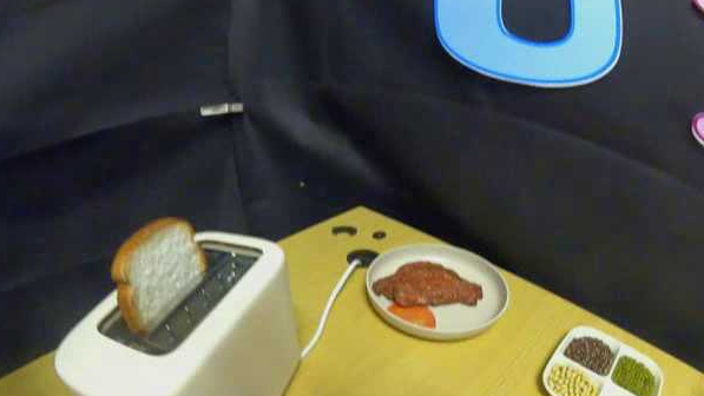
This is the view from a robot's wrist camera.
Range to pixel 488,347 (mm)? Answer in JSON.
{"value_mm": 426}

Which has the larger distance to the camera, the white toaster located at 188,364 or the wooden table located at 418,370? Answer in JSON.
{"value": "wooden table"}

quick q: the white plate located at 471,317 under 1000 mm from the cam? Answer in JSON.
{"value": true}

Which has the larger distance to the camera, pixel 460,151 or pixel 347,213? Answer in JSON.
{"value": "pixel 347,213"}

